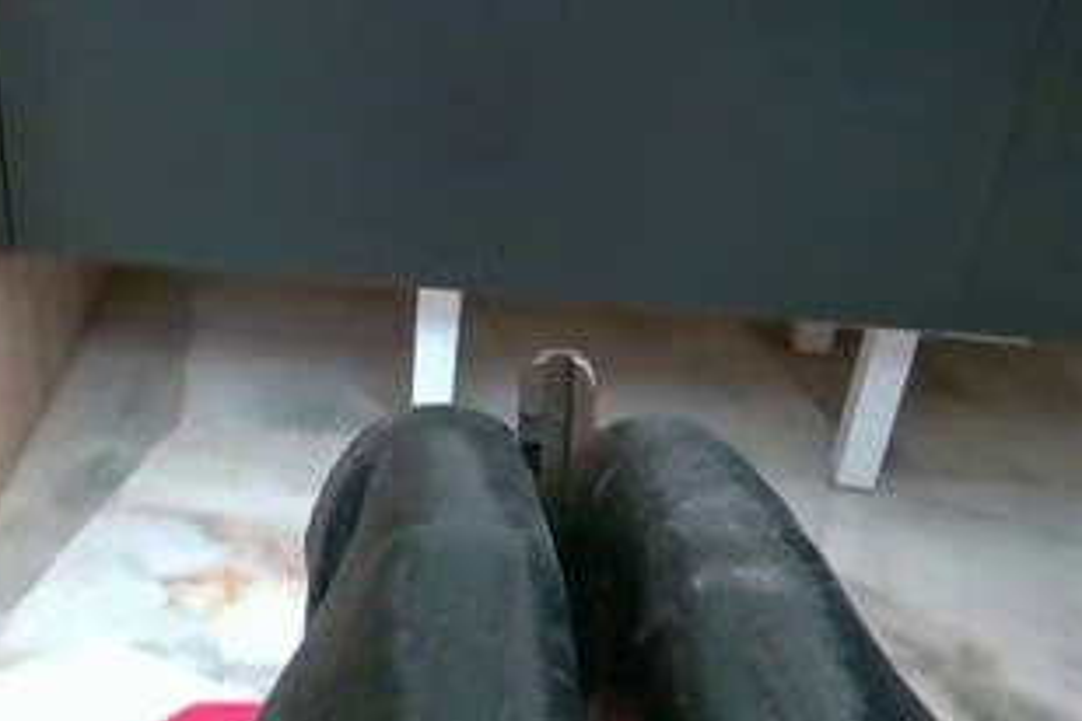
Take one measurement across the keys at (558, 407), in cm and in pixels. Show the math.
Physical span ≈ 1.1 cm
Opposite edges: (558, 351), (558, 512)
Apparent span = 512 - 351 = 161 px
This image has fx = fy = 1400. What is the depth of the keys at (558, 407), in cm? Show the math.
Distance = focal length * physical span / apparent span = 1400 * 1.1 / 161 = 9.6 cm
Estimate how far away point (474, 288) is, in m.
1.106
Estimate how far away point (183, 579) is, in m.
1.124
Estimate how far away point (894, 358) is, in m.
1.214
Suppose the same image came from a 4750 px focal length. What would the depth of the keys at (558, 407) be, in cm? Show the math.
Distance = focal length * physical span / apparent span = 4750 * 1.1 / 161 = 32.5 cm
